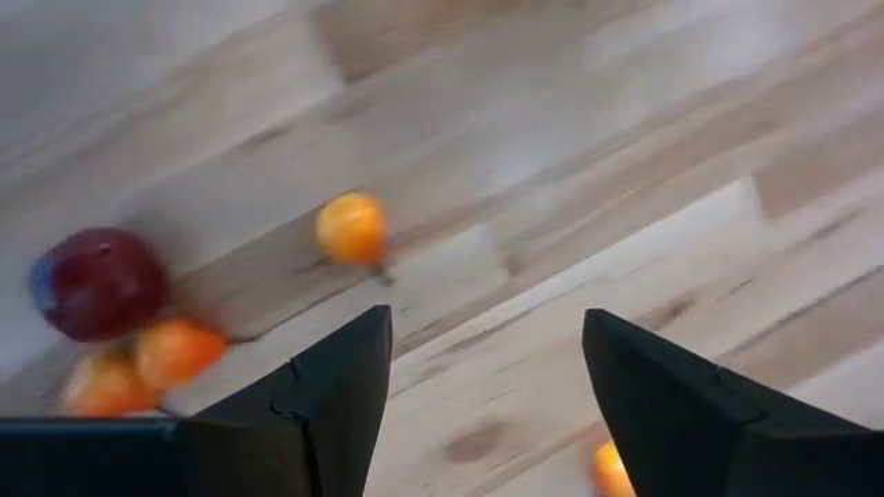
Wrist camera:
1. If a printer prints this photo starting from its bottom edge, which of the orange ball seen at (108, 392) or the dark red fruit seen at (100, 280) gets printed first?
The orange ball
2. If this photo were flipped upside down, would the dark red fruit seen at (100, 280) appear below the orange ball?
Yes
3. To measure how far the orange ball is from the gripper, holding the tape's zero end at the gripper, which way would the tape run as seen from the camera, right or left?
Left
